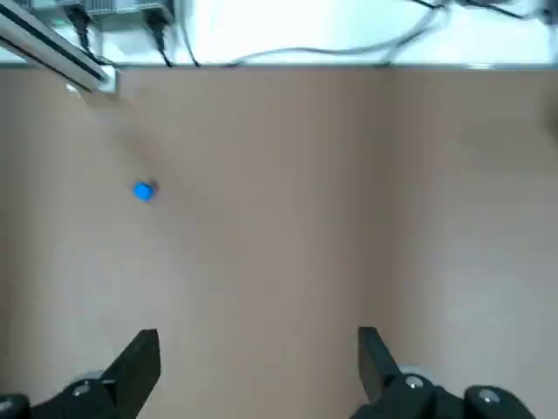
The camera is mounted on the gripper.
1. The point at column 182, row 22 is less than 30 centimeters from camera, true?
No
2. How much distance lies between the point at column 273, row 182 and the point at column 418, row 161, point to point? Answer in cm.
About 23.4 centimeters
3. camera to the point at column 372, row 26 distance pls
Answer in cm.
About 52.8 centimeters
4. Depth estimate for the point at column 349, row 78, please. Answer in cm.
About 53.6 centimeters
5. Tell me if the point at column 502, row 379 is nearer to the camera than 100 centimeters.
Yes
